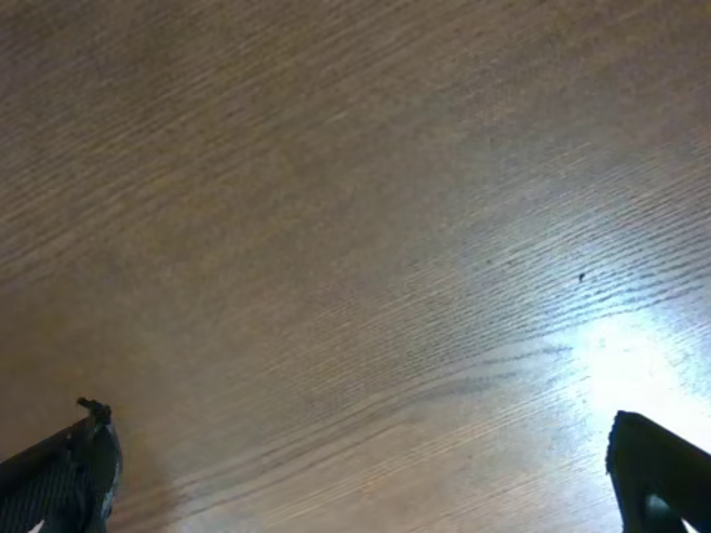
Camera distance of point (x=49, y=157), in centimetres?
It's about 22.6 centimetres away.
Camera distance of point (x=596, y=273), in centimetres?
It's about 25.4 centimetres away.
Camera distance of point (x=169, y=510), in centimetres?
It's about 28.8 centimetres away.
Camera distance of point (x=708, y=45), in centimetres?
It's about 22.4 centimetres away.
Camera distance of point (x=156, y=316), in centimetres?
It's about 25.2 centimetres away.
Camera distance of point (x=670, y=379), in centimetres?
It's about 27.6 centimetres away.
